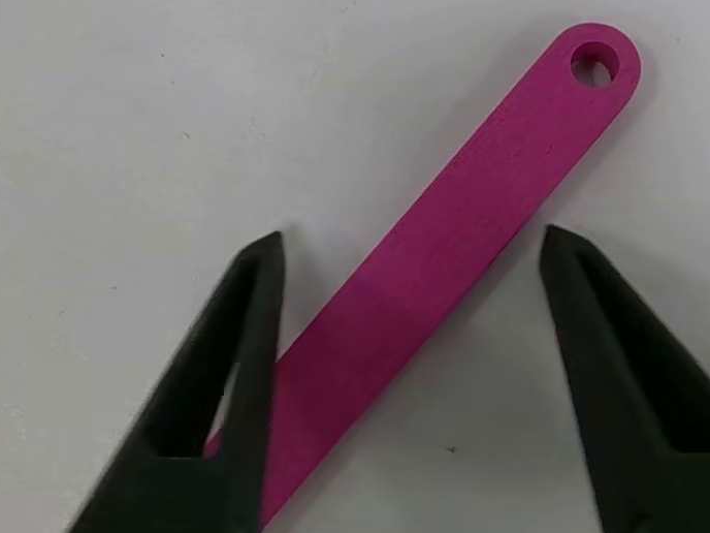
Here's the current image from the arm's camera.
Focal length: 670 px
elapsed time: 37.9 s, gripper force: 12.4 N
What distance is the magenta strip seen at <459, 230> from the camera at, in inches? 4.8
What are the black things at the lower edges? They are the gripper's two fingers.
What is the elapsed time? 37.9 s
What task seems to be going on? Possibly picking up or placing a strip
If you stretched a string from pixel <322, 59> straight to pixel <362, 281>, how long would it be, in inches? 1.9
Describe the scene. A flat magenta strip with a rounded end and a round hole lies diagonally on a pale, lightly speckled surface. Two dark gripper fingers reach in from the lower left and lower right, on either side of the strip.
